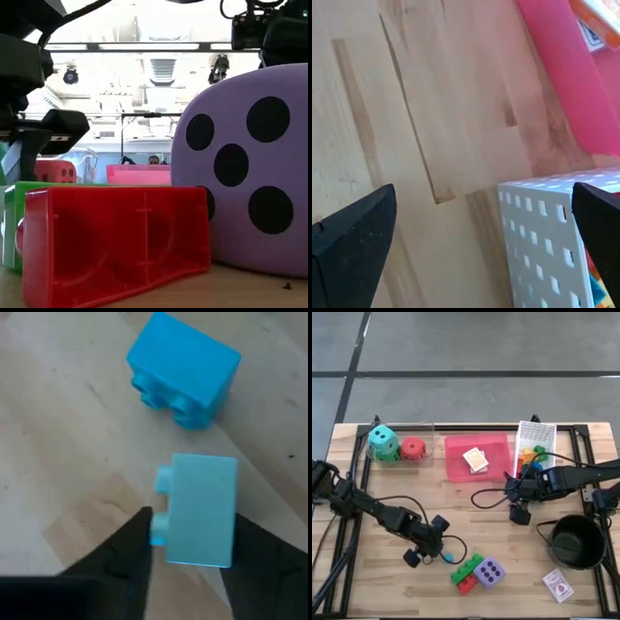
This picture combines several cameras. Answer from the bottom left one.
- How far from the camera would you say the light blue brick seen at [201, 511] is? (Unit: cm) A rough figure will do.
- Estimated at 8 cm.
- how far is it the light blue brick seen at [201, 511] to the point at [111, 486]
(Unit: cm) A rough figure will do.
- I'd say 5 cm.
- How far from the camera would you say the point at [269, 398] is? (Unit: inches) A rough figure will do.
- Its depth is about 4 in.
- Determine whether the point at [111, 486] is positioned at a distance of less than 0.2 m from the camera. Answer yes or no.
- yes
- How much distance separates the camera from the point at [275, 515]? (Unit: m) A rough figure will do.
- 0.11 m.
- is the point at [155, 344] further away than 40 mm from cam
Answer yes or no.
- yes
